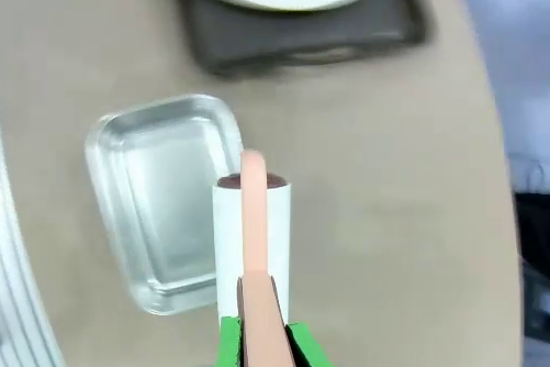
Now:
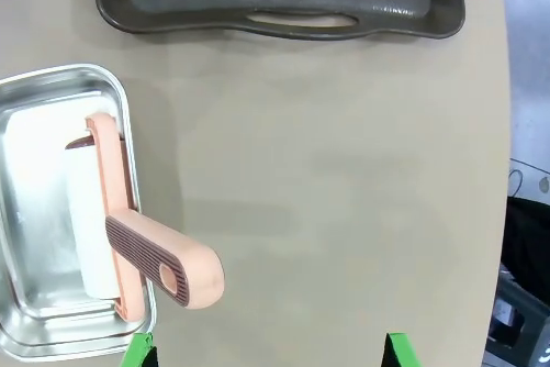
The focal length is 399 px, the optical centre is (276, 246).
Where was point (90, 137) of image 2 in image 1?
hidden
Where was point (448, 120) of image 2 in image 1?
[449, 109]
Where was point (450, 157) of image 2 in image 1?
[457, 136]
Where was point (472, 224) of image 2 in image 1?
[485, 186]
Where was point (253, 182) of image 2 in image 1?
[318, 171]
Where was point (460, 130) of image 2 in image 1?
[460, 115]
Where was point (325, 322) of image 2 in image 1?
[386, 275]
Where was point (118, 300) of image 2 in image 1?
hidden
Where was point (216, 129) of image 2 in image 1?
[287, 136]
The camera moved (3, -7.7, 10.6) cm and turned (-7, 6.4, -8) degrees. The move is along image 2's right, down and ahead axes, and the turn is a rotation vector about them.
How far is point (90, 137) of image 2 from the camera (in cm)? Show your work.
Match in image 1: hidden, so can't triangulate
Depth by eye: about 22.0 cm
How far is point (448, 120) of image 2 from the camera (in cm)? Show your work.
Match in image 1: (449, 109)
Lens distortion: too large to triangulate
Depth by eye: about 32.9 cm
